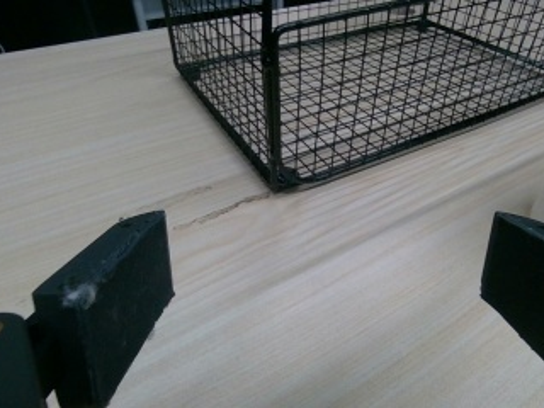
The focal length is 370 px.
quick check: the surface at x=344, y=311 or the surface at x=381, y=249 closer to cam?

the surface at x=344, y=311

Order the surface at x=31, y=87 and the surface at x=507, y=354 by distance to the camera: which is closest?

the surface at x=507, y=354

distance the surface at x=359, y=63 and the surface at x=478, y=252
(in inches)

9.5 inches

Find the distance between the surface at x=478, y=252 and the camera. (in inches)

7.5 inches

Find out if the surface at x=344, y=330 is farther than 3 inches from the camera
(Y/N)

Y

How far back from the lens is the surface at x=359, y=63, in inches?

14.3 inches

